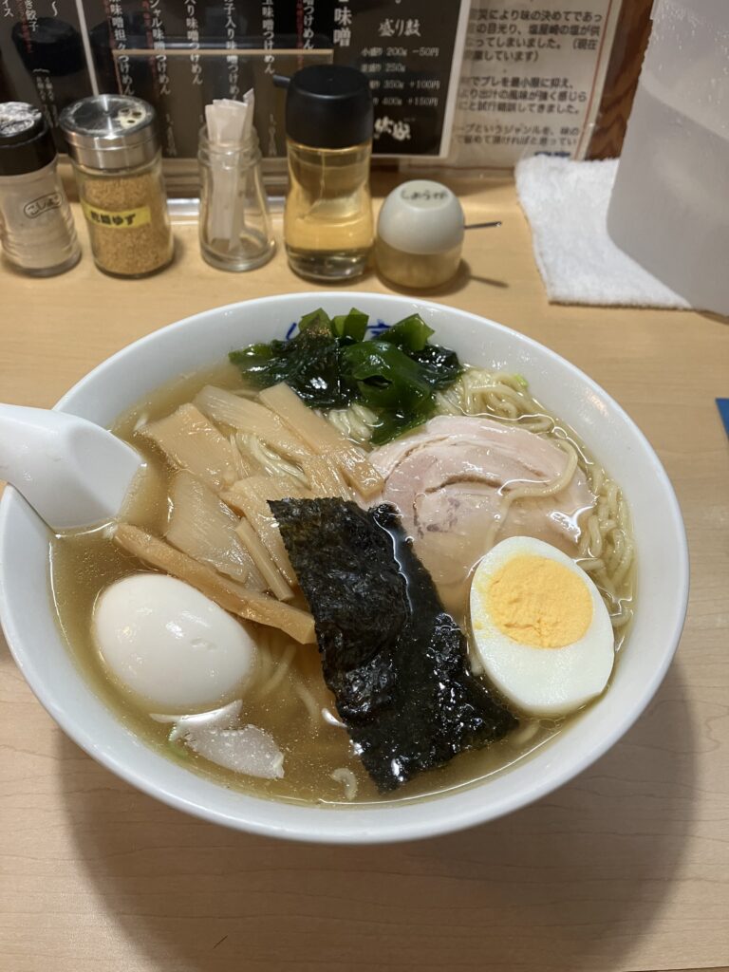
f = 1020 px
Based on this photo, what's the distance between the white folded towel at [582, 235] and the shaker cap at [110, 131] (centimeters)? No need to be exact.
31
Based on this photo, what's the distance between the glass toothpick holder at [233, 205] and the yuzu spice shaker at [121, 182] (centimeters)? No need to be exact.
7
Tell me the actual length of the spice shaker with black cap at [328, 171]. I need it in centimeters. No need to be exact.
13
I'm curious how long the glass toothpick holder is. I need it in centimeters. No need to be exact.
8
What's the grasp width for the glass toothpick holder (centimeters)? No need to be exact.
4
Determine whether the yuzu spice shaker at [121, 182] is wider than 2 centimeters. Write 1 for yes and 0 for no.
1
Judging by the image, how wide do you think the shaker cap at [110, 131] is (centimeters)? No need to be exact.
5
